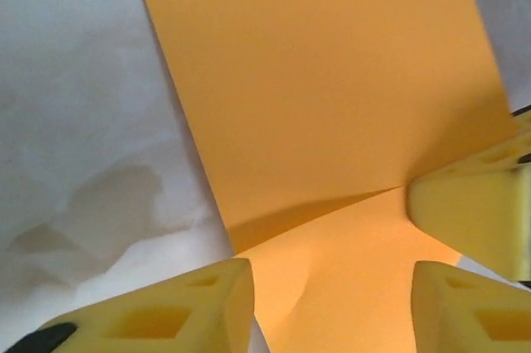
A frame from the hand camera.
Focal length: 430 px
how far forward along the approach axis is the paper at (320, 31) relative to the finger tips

Approximately 6.7 cm.

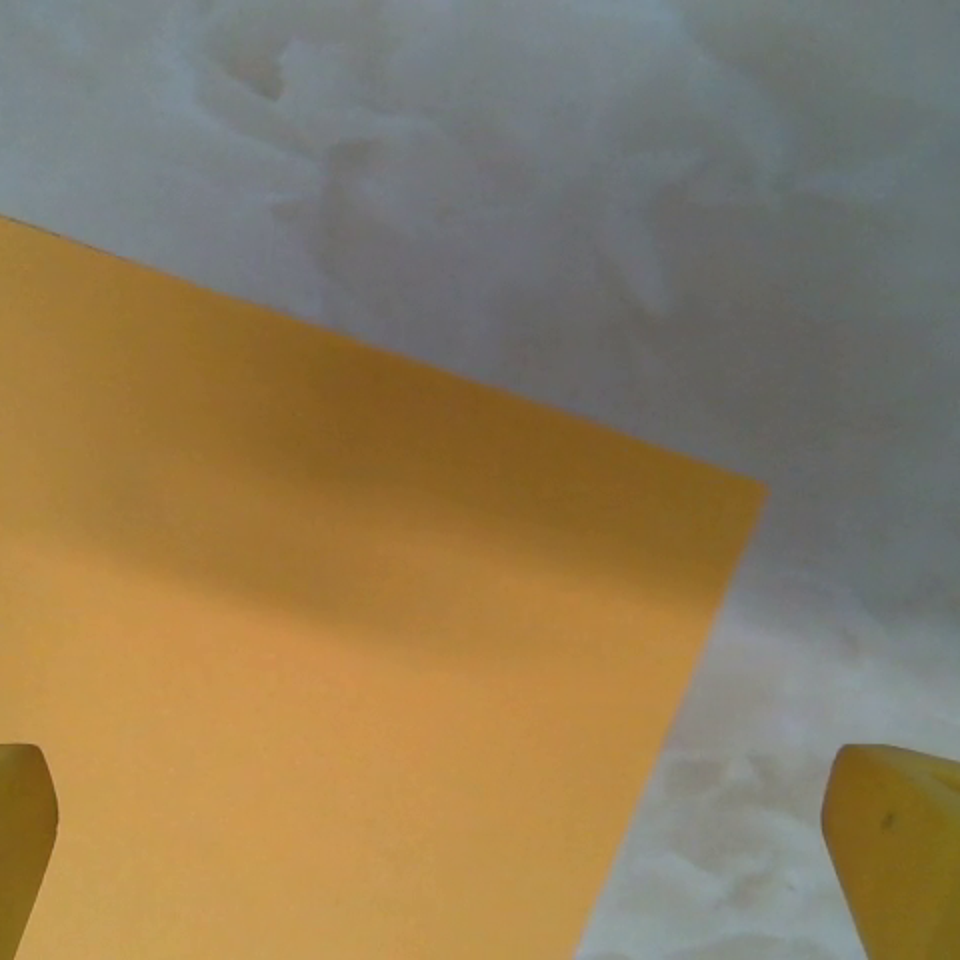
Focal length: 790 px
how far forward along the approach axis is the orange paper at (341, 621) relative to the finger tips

Approximately 4.3 cm.

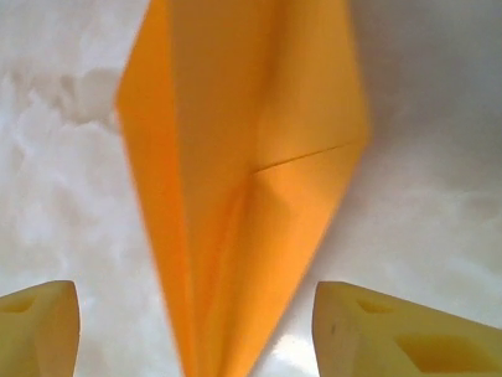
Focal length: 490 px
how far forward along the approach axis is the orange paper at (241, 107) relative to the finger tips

Approximately 6.8 cm.

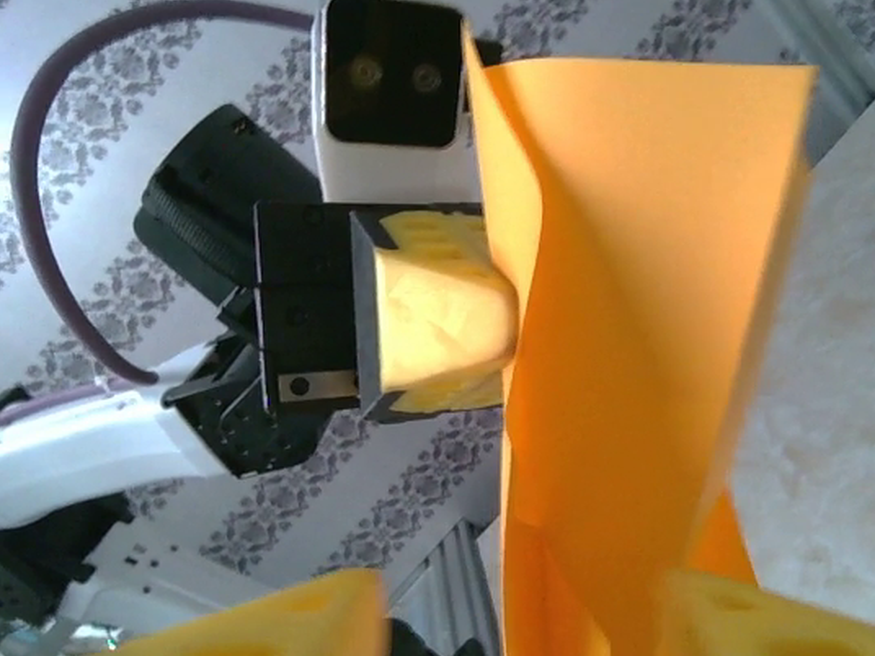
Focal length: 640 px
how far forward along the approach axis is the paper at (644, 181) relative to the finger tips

Approximately 2.1 cm.

